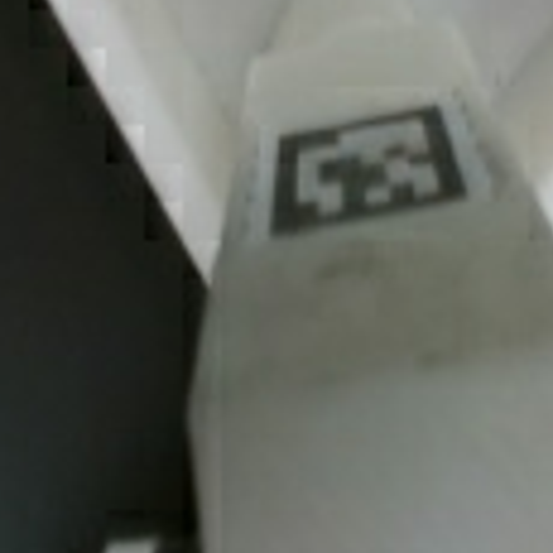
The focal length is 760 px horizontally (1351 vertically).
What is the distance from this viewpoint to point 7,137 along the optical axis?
0.491ft

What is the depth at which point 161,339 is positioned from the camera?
0.530 feet

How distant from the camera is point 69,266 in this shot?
0.157 meters

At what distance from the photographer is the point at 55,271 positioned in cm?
15.7

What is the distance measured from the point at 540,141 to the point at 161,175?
2.56 inches

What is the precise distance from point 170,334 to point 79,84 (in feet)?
0.112

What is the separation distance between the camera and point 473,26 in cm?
14.4

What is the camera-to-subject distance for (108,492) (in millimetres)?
170

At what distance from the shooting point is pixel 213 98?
14.5 cm

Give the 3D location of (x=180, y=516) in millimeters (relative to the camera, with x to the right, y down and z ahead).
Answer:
(-21, 30, 172)

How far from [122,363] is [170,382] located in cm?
1.0

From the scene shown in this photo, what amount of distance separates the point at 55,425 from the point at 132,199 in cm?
3.4

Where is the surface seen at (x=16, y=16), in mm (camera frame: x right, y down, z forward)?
(-48, -27, 144)

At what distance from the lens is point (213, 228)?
12.3cm

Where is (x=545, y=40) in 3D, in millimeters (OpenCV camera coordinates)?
(53, -26, 144)

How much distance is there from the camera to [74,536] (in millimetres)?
173

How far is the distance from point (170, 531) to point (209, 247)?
6.2 centimetres
